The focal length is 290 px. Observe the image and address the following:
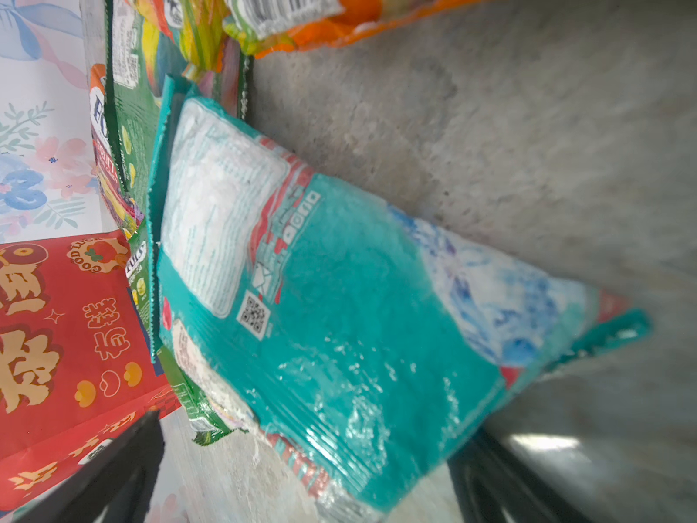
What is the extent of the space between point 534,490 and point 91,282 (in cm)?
36.4

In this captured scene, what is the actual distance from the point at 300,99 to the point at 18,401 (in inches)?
12.26

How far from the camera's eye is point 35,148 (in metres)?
0.425

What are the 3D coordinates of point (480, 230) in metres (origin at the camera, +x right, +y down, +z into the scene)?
(0.034, -0.008, 0.084)

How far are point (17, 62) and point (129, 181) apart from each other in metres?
0.375

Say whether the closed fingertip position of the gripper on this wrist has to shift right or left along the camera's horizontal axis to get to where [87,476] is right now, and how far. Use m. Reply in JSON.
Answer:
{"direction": "left", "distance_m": 0.044}

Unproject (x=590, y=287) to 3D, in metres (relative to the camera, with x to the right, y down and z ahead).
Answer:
(0.050, 0.005, 0.071)

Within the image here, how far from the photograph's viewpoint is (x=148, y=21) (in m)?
0.124

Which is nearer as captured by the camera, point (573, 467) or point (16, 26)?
point (573, 467)

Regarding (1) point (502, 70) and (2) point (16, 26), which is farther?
(2) point (16, 26)

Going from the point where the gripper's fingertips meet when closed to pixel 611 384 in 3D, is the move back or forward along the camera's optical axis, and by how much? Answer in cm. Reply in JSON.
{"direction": "back", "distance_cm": 1.9}

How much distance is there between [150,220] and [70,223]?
0.719m

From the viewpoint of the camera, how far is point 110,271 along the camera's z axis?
0.284 meters

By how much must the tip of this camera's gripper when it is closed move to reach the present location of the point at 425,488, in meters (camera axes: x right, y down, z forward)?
(0.044, 0.030, 0.024)

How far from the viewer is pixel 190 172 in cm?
9.5

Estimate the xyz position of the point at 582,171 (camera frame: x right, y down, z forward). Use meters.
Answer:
(0.047, -0.017, 0.068)

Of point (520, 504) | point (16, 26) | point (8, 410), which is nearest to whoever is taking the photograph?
point (520, 504)

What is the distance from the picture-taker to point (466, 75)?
0.253 feet

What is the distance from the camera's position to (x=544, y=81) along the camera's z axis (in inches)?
2.70

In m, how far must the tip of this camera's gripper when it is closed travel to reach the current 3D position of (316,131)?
0.100

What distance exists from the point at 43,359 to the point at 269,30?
30.9cm

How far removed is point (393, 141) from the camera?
93 millimetres

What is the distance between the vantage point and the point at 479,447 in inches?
3.52

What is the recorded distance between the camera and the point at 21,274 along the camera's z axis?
0.233 m

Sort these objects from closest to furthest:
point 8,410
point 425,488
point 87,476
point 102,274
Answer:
point 87,476 → point 425,488 → point 8,410 → point 102,274

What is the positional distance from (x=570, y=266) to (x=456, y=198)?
2.9 cm
